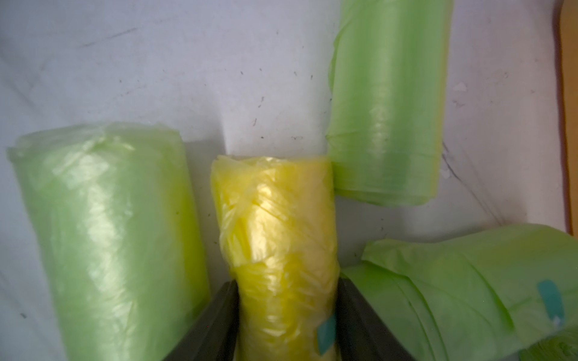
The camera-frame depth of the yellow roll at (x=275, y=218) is 72 mm.
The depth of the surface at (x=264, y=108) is 113 mm.
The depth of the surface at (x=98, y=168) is 62 mm.
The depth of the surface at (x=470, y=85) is 137 mm.
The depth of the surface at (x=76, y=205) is 61 mm.
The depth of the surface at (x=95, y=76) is 99 mm.
